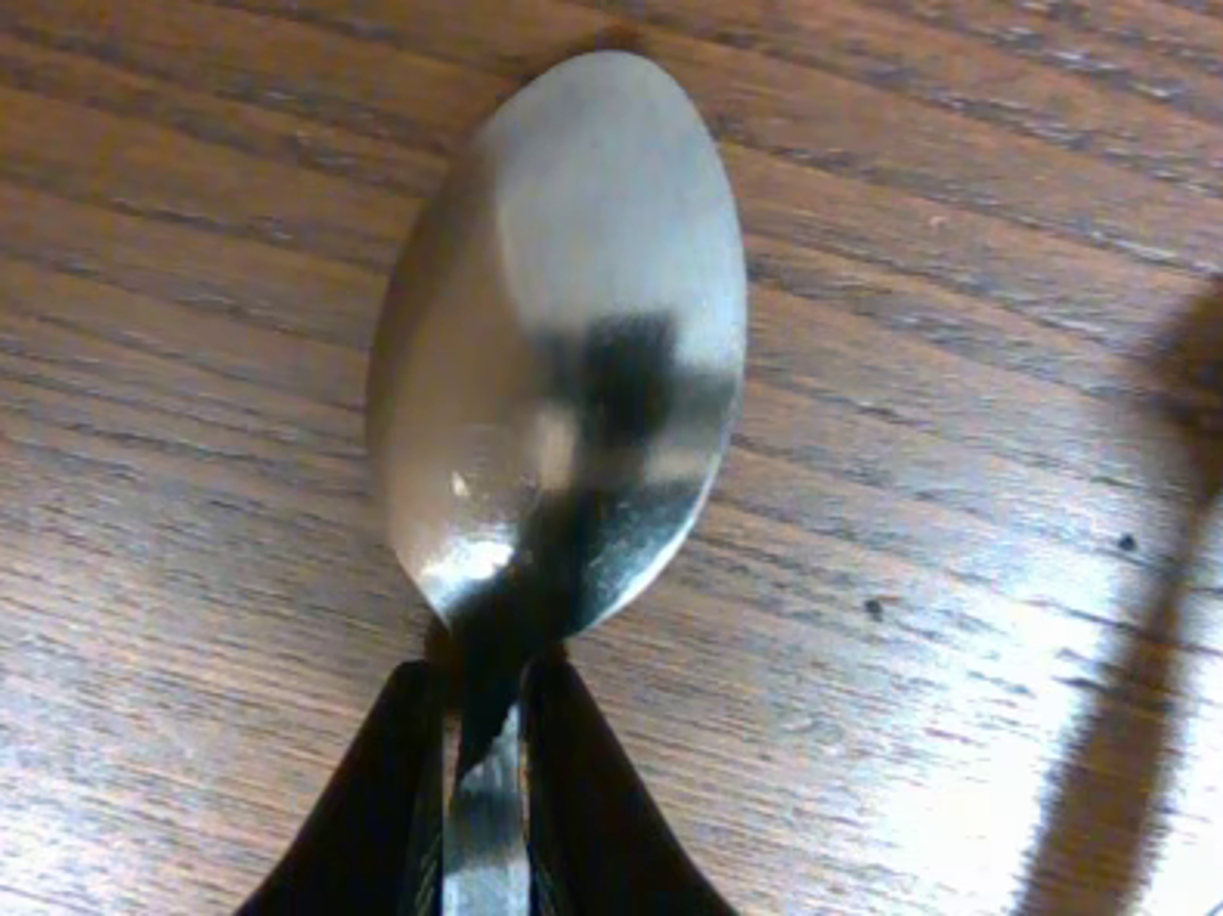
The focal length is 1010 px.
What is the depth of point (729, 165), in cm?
7.4
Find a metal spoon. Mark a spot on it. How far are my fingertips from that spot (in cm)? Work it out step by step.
Where the fingertips would meet: pixel (488, 717), depth: about 9.5 cm
Metal spoon: pixel (552, 385), depth: about 7.9 cm
Forward = object depth - fingertip depth = 7.9 - 9.5 = -1.6 cm
Right of the fingertips: about 0.5 cm
Down from the fingertips: about -3.2 cm
Straight-line distance = sqrt(forward^2 + right^2 + down^2) = sqrt((-1.6)^2 + 0.5^2 + (-3.2)^2) = 3.6 cm
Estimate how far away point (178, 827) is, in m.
0.111
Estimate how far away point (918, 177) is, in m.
0.073
